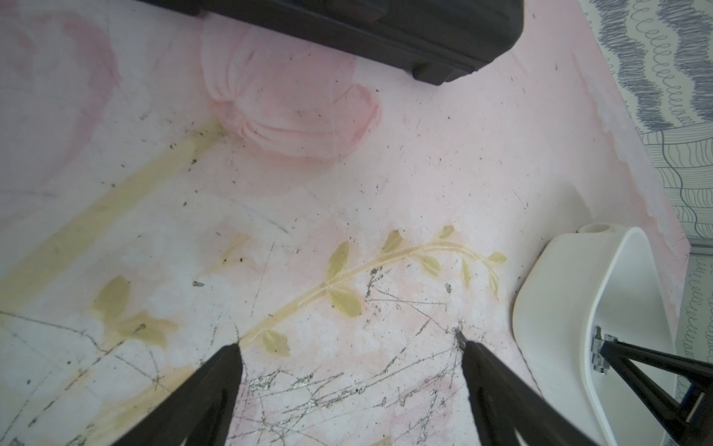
Input: by how far is the black tool case located at (439, 39) above or below the gripper axis in the wrist cam image
Measure in millimetres.
Output: 109mm up
Input: You're trying to reach the black tool case located at (439, 39). Move left or right?
Output: right
Input: what's the forward distance to the black tool case located at (439, 39) from the fingertips along the gripper's axis
Measure in millimetres.
Output: 111mm
